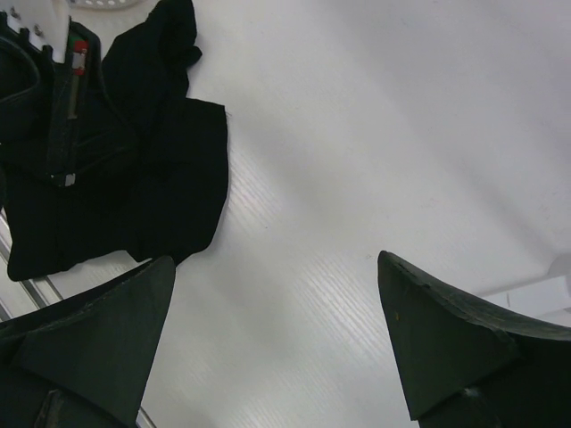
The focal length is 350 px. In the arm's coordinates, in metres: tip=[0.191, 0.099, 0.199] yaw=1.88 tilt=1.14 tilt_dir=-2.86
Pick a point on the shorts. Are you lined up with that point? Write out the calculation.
Shorts: pixel (178, 178)
Where the gripper would land if it went straight down: (268, 288)
Gap right in the picture ≈ -0.083 m
Gap up in the picture ≈ 0.098 m
Picture right, in the arm's axes = (cos(yaw), sin(yaw)) = (cos(1.88), sin(1.88)) = (-0.304, 0.953)
Picture up, in the arm's axes = (-sin(yaw), cos(yaw)) = (-0.953, -0.304)
Move = gap right × picture right + gap up × picture up = -0.083 × (-0.304, 0.953) + 0.098 × (-0.953, -0.304) = (-0.068, -0.109) m
Target = tip + move = (0.191, 0.099) + (-0.068, -0.109) = (0.123, -0.010) m
Length of the move = √((-0.068)² + (-0.109)²) = 0.128 m
Lined up (within 0.02 m)? 0.128 ≥ 0.02, so no
